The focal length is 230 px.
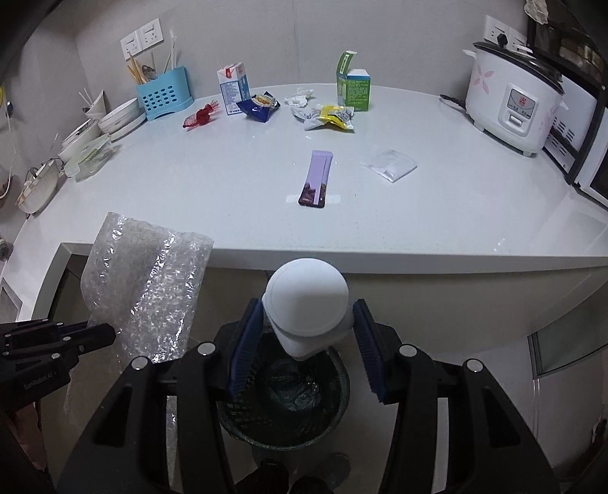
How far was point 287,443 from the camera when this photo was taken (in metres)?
0.355

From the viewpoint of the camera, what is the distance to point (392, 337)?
0.276 ft

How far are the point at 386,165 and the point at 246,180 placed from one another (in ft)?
0.593

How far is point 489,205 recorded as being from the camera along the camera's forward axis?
9.29 inches

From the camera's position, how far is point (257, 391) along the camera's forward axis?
575 mm

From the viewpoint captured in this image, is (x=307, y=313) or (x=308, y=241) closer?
(x=307, y=313)

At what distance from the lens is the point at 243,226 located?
231 mm

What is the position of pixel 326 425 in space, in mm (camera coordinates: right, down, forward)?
(34, 360, 372)

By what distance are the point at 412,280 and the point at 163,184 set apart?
37.5cm

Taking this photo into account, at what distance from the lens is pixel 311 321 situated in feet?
0.306

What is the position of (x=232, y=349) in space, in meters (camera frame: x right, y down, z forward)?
(-0.028, 0.037, 0.076)

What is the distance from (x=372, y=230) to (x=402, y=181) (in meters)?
0.093

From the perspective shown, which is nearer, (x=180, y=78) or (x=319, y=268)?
(x=319, y=268)

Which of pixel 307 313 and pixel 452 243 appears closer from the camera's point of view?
pixel 307 313

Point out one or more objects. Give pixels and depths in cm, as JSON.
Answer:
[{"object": "bin", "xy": [285, 399], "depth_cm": 59.2}, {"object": "held carton", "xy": [308, 312], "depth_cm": 9.5}]

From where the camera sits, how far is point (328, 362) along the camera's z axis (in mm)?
460

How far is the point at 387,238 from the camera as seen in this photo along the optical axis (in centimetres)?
21.3

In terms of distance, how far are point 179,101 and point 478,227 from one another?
2.434ft
